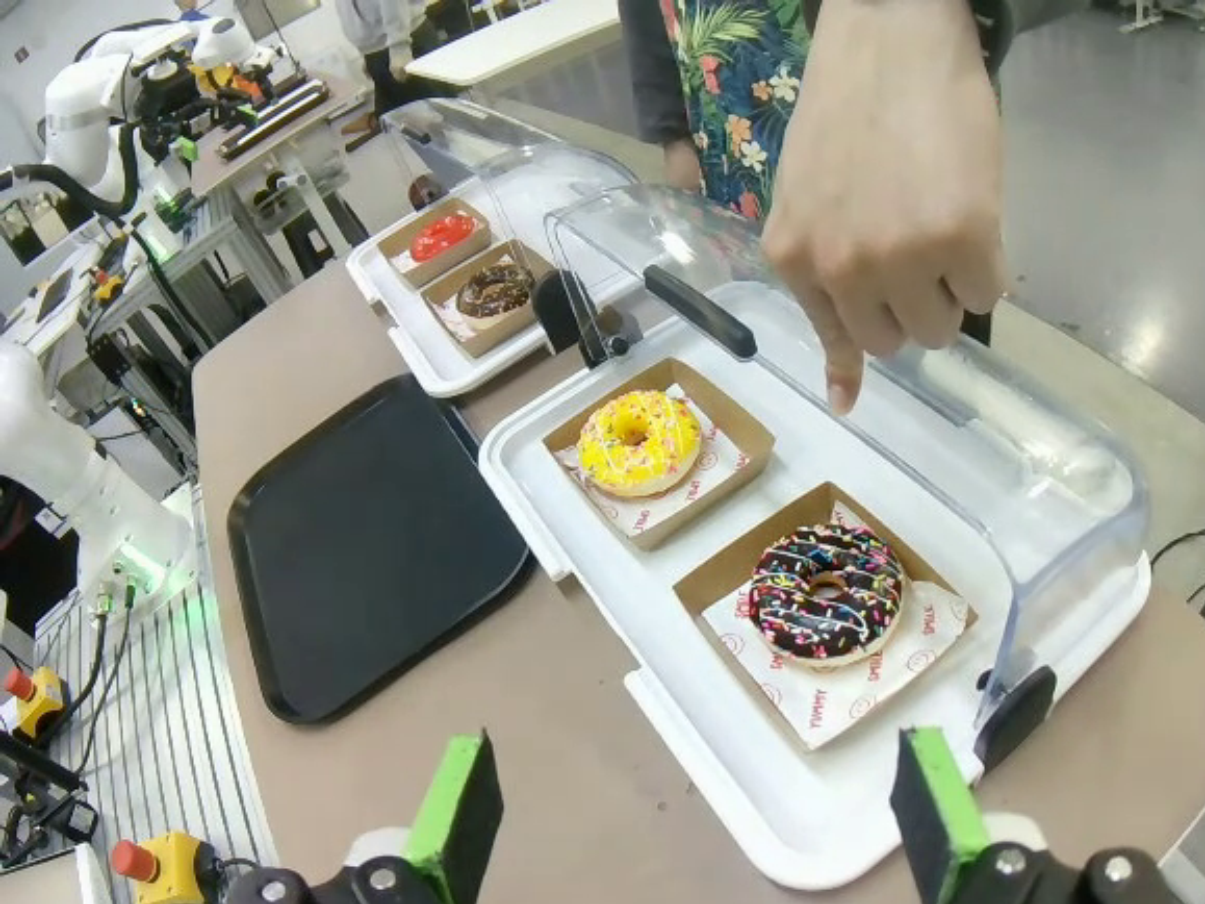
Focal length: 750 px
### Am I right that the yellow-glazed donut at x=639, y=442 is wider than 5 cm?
Yep.

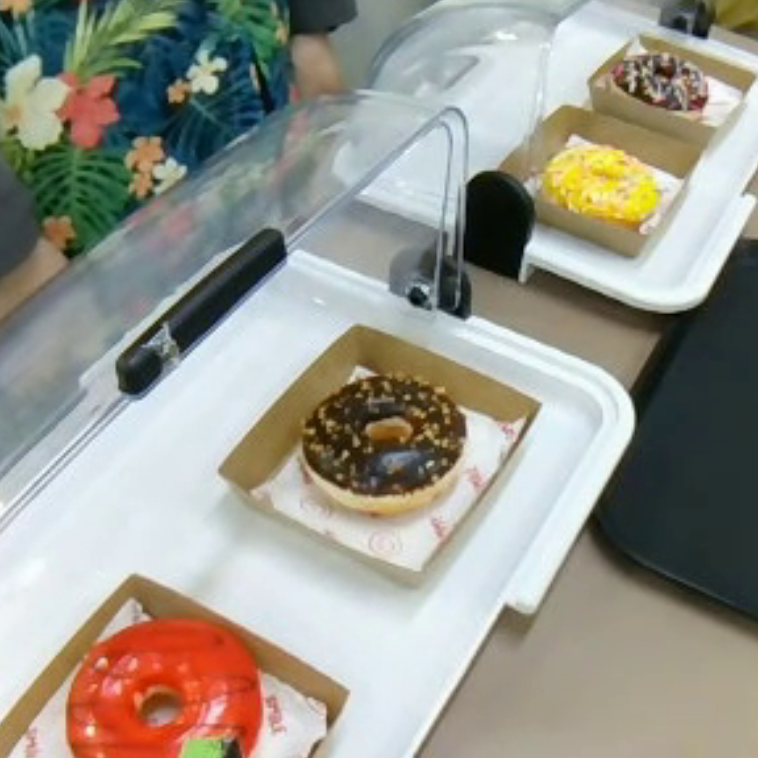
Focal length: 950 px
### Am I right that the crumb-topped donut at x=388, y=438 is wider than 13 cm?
Nope.

